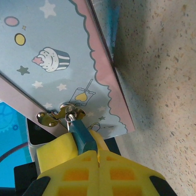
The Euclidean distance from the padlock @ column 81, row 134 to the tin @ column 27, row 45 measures 6.0 centimetres.
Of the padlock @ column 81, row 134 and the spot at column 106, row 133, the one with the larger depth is the spot at column 106, row 133.
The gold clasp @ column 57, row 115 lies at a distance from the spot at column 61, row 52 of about 5.3 centimetres.
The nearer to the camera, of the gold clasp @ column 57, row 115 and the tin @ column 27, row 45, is the tin.
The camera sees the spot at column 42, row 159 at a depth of 11.2 centimetres.
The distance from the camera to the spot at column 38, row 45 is 8.2 centimetres.
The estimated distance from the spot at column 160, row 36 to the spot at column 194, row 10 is 3.3 centimetres.
